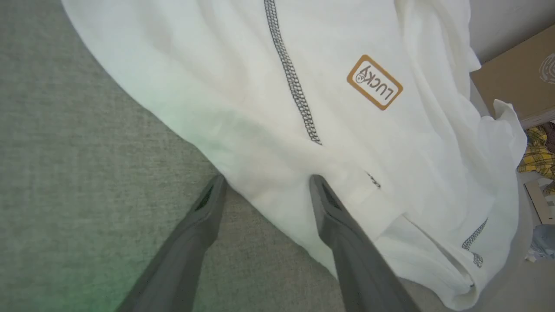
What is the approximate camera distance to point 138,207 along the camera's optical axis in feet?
0.271

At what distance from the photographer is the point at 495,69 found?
77.0cm

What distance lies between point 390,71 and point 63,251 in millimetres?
204

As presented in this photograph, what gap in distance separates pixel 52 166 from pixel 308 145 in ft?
0.341

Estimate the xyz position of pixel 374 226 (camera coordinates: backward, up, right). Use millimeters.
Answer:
(-108, -32, 50)

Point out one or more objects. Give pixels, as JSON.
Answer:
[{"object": "cardboard box", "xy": [520, 78]}, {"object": "yellow checked cloth", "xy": [535, 156]}]

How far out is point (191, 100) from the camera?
3.74 inches

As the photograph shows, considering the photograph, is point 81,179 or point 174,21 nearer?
point 81,179

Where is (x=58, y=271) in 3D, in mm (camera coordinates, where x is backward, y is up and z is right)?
(-67, -36, -74)

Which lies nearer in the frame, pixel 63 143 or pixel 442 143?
pixel 63 143

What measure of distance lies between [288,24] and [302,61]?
2.9 cm

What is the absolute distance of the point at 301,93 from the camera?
0.130 m

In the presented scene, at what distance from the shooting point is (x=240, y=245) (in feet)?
0.320

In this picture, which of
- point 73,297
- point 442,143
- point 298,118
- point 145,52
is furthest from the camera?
point 442,143

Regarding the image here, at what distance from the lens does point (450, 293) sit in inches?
6.12

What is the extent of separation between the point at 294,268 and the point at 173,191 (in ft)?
0.225

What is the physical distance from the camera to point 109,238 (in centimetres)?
7.6

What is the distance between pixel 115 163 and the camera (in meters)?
0.083
